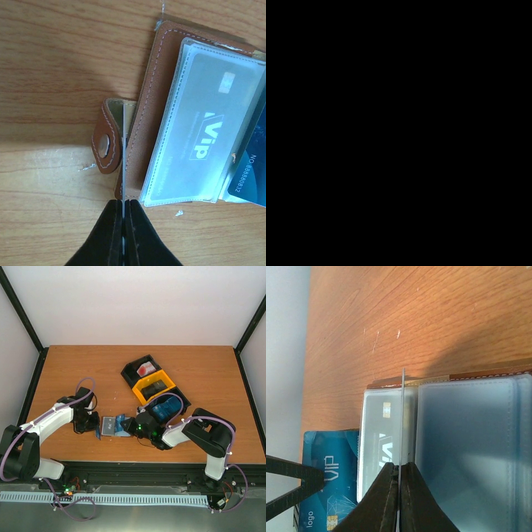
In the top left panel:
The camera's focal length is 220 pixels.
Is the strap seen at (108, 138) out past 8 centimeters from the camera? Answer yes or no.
Yes
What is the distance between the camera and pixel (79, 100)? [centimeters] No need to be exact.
About 11 centimeters
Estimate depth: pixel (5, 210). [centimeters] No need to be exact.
About 12 centimeters
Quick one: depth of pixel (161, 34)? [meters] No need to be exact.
About 0.10 meters
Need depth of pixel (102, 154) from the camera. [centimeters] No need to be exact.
About 11 centimeters
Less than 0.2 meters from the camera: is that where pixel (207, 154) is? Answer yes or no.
Yes
